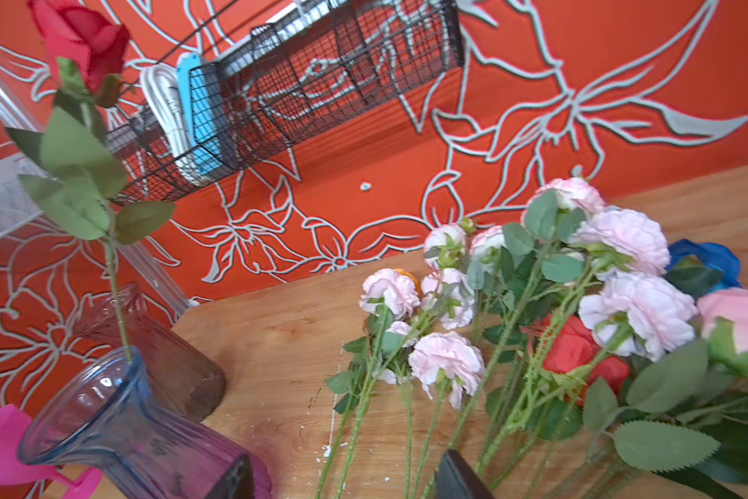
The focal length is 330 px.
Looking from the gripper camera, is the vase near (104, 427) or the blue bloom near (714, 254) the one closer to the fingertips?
The vase.

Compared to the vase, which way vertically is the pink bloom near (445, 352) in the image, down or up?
Up.

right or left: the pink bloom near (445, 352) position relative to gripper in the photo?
Right.

